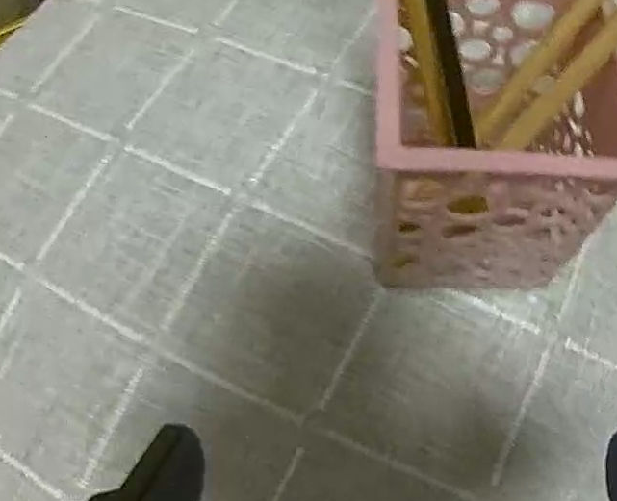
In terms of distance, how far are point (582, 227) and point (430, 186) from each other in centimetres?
5.6

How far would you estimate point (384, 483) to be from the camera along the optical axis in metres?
0.201

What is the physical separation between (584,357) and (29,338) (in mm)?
229

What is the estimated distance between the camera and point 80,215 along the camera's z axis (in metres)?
0.250

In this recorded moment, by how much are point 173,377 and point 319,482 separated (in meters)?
0.068

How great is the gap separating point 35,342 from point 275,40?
18.0 cm

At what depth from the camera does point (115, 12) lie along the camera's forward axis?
30.0 centimetres

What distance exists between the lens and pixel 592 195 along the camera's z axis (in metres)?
0.152

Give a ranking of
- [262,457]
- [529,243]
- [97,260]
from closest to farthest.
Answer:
[529,243], [262,457], [97,260]

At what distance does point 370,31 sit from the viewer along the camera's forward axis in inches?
11.17

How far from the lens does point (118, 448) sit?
210mm

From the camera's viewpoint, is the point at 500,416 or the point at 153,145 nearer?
the point at 500,416

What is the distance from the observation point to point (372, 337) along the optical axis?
0.731 feet

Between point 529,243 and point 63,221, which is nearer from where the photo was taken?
point 529,243

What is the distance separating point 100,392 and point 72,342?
2.5cm

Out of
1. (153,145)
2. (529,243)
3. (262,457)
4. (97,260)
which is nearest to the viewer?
(529,243)

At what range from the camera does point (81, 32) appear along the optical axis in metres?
0.296

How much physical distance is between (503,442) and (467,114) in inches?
4.72

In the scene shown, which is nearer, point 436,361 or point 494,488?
point 494,488

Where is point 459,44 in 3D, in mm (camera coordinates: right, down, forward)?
(50, -71, 189)

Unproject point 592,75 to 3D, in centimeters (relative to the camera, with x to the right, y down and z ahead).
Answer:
(8.2, -5.3, 15.5)

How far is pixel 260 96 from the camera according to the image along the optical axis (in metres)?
0.269

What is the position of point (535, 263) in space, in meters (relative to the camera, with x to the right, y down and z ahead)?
(0.081, 0.004, 0.200)
